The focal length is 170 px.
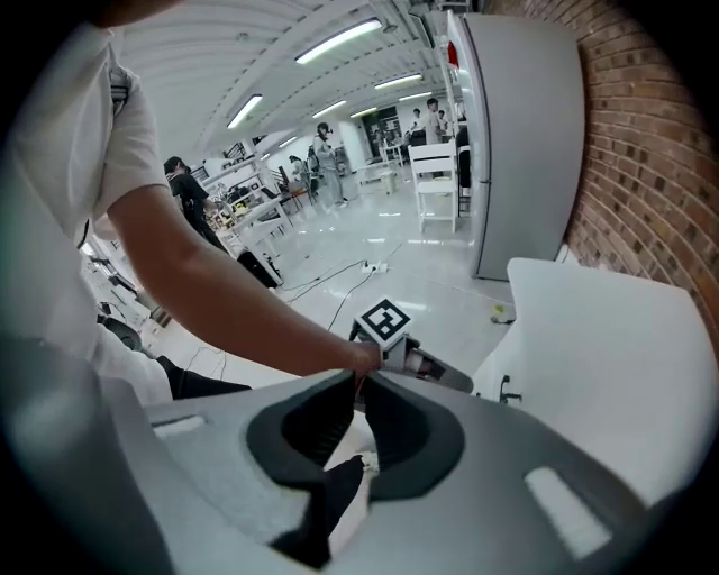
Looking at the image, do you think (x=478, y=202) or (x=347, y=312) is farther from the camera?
(x=347, y=312)

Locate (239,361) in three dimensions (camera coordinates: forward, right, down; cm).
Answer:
(118.3, -101.9, 63.6)

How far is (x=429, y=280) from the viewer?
1.251 metres

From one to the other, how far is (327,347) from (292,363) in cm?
4.9

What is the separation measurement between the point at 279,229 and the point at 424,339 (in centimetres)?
337.9

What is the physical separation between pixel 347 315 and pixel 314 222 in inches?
91.01

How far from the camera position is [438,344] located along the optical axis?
35.50 inches

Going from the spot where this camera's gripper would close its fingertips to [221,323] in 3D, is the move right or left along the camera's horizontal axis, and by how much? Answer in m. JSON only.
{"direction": "left", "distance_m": 0.147}

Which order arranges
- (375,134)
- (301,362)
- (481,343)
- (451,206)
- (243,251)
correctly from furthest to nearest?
(375,134), (451,206), (243,251), (481,343), (301,362)

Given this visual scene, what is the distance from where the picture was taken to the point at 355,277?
150.9cm

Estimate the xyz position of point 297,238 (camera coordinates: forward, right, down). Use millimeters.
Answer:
(2640, -1050, -768)

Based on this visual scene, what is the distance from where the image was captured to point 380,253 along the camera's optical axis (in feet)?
5.506

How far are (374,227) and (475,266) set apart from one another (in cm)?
137.6

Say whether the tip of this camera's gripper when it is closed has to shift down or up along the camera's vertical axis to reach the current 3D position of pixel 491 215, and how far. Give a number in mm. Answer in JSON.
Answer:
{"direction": "up", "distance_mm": 446}

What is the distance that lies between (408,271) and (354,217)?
5.284 feet

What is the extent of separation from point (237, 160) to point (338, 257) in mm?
4296

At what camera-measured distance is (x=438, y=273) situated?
1.272m

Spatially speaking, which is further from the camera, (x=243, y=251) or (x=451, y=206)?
(x=451, y=206)

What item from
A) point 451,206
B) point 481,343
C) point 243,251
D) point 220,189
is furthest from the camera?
point 451,206

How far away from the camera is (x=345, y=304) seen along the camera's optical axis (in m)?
1.315

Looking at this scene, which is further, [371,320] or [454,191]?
[454,191]

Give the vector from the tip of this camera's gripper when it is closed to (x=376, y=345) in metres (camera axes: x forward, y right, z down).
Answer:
(0.147, 0.031, 0.039)

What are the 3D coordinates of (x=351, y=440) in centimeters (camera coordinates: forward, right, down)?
(69.0, -5.2, 79.5)

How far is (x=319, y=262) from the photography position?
187.9cm

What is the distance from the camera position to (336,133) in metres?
4.334

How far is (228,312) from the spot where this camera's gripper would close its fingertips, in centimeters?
14.8

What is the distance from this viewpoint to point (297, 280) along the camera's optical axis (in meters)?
1.759
